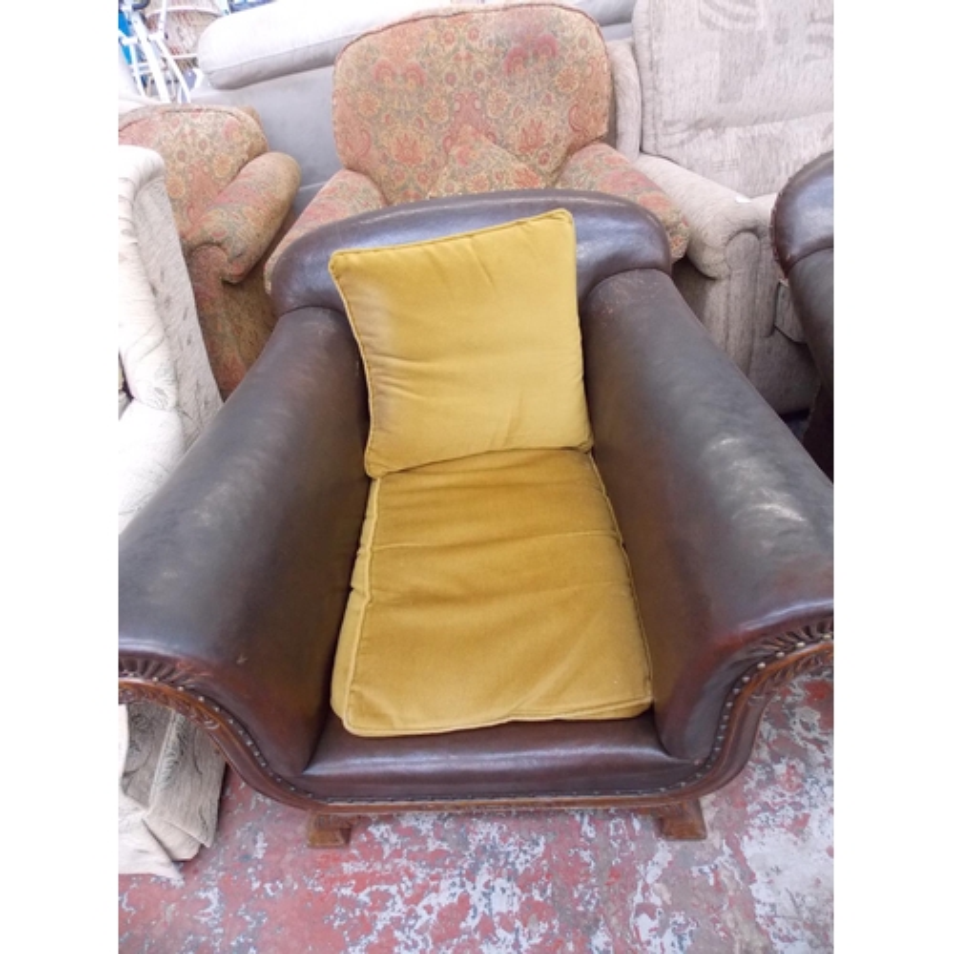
- the leather armrest at (701, 502) camera range: 107.5 cm.
- the leather armrest at (701, 502) ↔ the mustard velvet cushion at (489, 600) distance: 36.6 cm.
- the mustard velvet cushion at (489, 600) depth value: 127.3 cm.
- range the spot at pixel (153, 819) to the spot at pixel (697, 600): 92.3 cm.
